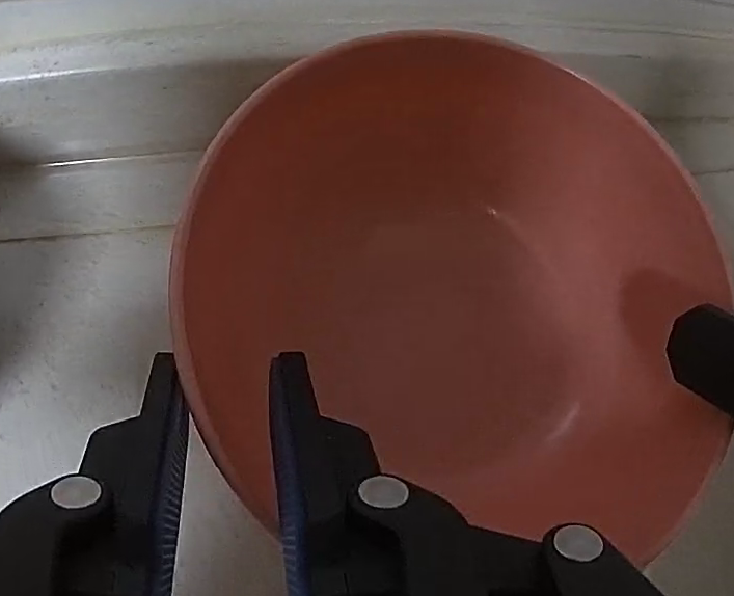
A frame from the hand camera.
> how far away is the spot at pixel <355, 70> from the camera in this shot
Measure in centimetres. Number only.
13.3
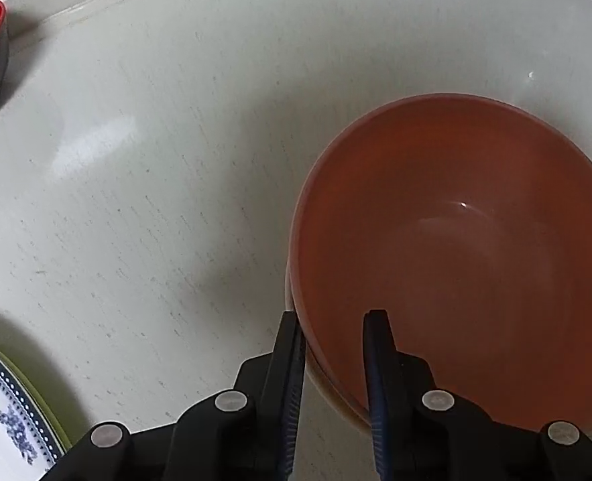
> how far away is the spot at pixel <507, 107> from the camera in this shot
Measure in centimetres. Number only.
13.1
